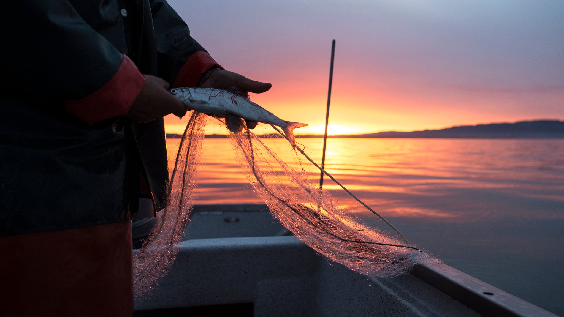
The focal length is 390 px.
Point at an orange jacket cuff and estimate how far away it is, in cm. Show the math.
Pixel: (110, 95)
Endpoints: (78, 117), (141, 73)
Span in pixels = √((141 - 78)² + (117 - 73)²) = 77 px
Actual span ≈ 17.8 cm
Distance = focal length × actual span / span in pixels = 390 × 17.8 / 77 = 90.2 cm
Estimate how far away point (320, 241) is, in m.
1.528
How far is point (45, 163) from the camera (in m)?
0.881
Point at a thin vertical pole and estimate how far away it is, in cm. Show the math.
Pixel: (327, 116)
Endpoints: (320, 188), (334, 39)
Span in pixels = √((334 - 320)² + (188 - 39)²) = 150 px
Actual span ≈ 91.5 cm
Distance = focal length × actual span / span in pixels = 390 × 91.5 / 150 = 237.9 cm
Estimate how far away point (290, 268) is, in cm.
197.3
